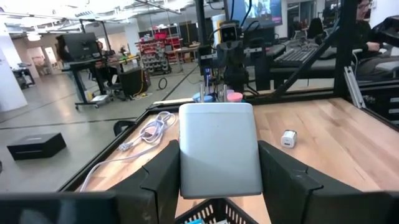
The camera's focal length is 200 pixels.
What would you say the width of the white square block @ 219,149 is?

3.7 cm.

